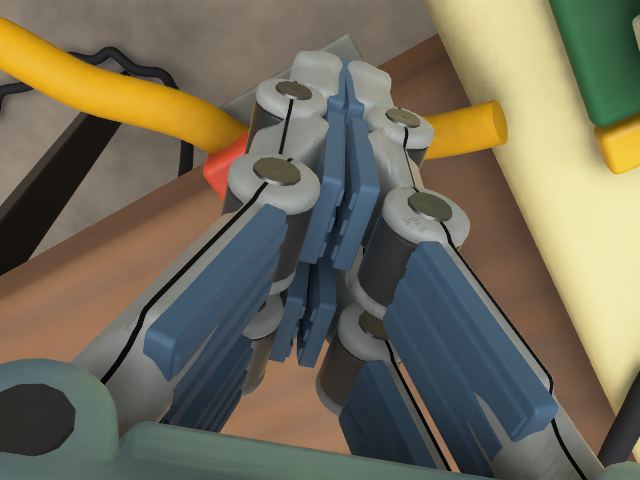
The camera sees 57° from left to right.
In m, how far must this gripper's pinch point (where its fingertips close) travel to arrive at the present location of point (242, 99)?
0.050

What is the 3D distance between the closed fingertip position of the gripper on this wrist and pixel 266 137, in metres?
0.036

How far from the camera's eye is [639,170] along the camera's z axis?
0.656 ft

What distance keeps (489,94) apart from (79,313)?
0.779 feet

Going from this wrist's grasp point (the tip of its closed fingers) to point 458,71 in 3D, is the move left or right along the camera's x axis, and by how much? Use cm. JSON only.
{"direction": "right", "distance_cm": 4.6}

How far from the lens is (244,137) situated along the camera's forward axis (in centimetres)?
18.0

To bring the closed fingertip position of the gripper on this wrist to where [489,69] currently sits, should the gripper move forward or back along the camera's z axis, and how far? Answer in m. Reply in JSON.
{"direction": "forward", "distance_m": 0.034}

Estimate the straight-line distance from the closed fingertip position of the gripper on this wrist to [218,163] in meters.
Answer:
0.044

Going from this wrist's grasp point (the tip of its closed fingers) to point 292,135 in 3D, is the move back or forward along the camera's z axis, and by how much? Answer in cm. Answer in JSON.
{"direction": "back", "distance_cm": 3.9}

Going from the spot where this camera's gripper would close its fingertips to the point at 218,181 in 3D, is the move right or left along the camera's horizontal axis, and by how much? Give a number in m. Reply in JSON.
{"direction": "left", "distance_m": 0.032}

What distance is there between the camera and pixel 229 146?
0.596ft

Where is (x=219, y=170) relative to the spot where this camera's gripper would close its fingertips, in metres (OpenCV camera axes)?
(-0.031, -0.004, 0.031)

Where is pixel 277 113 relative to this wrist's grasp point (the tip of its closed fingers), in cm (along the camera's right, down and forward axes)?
(-0.9, -0.8, -3.2)

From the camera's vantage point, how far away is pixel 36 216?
694mm

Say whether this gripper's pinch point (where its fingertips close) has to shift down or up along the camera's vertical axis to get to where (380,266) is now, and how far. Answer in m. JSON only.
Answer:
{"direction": "down", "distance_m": 0.022}

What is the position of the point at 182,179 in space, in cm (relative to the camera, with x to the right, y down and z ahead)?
(-7.1, -3.1, 30.3)

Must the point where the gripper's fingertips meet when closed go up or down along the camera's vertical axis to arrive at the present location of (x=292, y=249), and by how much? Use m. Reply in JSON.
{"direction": "down", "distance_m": 0.019}

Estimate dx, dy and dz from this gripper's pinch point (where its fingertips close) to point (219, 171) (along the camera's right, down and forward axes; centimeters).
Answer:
(-3.1, -0.4, 3.1)

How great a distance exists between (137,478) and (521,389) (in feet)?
0.148

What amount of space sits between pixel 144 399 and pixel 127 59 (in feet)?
3.444
